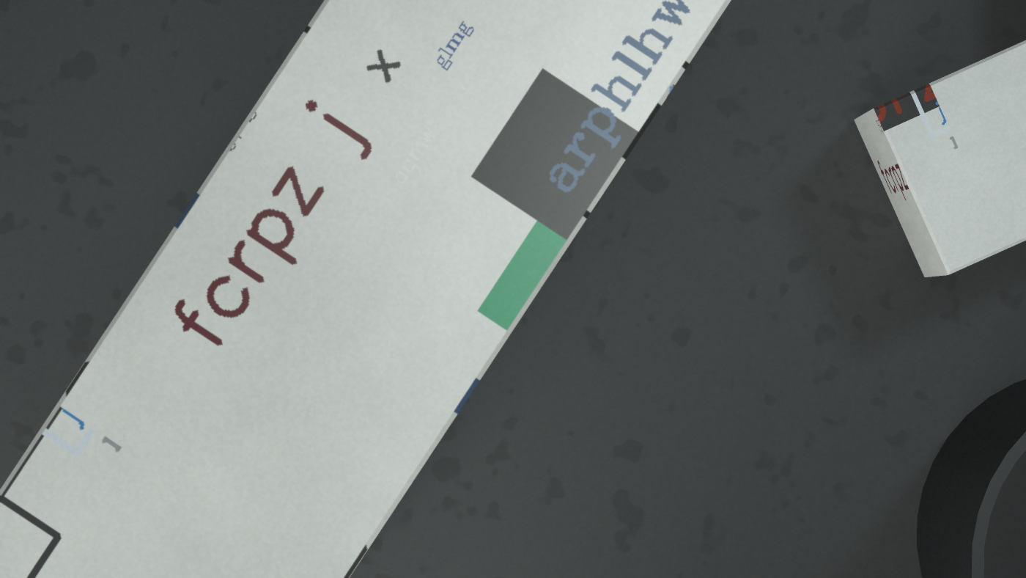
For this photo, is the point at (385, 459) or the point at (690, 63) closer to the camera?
The point at (385, 459)
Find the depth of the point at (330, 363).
Approx. 44.0 cm
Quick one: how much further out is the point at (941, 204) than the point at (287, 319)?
Approx. 24.7 cm
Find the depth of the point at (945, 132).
Approx. 68.7 cm
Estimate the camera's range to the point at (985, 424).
Approx. 69.4 cm
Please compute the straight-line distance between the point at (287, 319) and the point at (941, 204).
Approx. 29.0 cm
